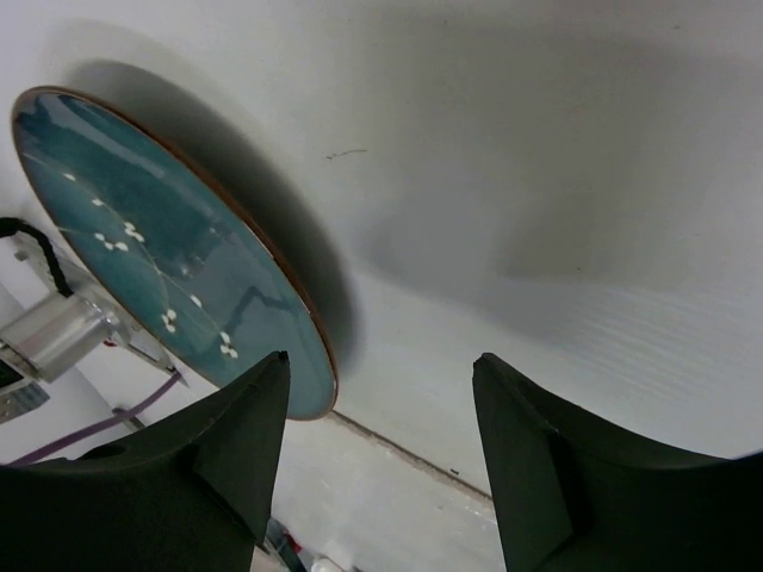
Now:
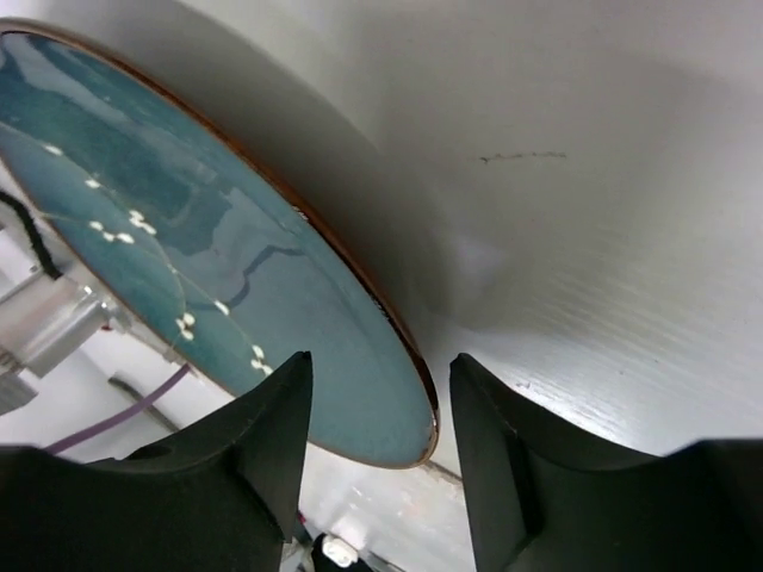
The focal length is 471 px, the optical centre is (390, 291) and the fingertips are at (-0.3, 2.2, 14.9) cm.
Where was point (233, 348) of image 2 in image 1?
[206, 336]
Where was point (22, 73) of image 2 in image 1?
[50, 118]
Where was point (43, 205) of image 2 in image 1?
[60, 221]
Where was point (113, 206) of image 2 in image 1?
[112, 220]
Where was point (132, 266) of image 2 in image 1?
[127, 270]
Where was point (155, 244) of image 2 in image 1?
[144, 251]
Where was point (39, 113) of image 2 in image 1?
[60, 149]
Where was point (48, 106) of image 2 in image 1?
[67, 143]
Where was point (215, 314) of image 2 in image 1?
[191, 307]
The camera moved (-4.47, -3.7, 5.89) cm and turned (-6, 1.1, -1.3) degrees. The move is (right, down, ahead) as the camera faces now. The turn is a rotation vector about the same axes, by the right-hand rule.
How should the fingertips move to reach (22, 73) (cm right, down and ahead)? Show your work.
Same point in image 1: (50, 118)
Lens distortion: small, but the shift is too small to rely on once the turn is undone
Depth ≈ 13.8 cm
Right of the camera ≈ -10.9 cm
Down from the camera ≈ -6.5 cm
From the fingertips = (right, down, depth) - fingertips = (-10.9, -6.5, 13.8) - (-0.3, 2.2, 14.9) = (-10.6, -8.7, -1.1) cm
Between the fingers? no
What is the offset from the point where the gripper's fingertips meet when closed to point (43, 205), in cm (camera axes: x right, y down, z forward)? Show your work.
Same point in image 1: (60, 221)
Lens distortion: small
With the camera's turn undone = (60, 221) rotated by (6, -1.1, 1.3) degrees = (41, 160)
Shift in y = 160 - 205 = -45 px
Pixels from centre = 160 - 291 = -131 px
Depth = (focal length * move down - pixels from centre * move ahead) / shift = (471 * (-3.7) - (-131) * 5.89) / (-45) = (-1742.7 - (-771.59)) / (-45) = -971.11 / (-45) = 21.6 cm
Right of the camera ≈ -16.2 cm
Down from the camera ≈ -4.0 cm
From the fingertips = (right, down, depth) - fingertips = (-16.2, -4.0, 21.6) - (-0.3, 2.2, 14.9) = (-15.9, -6.2, 6.7) cm
Between the fingers? no
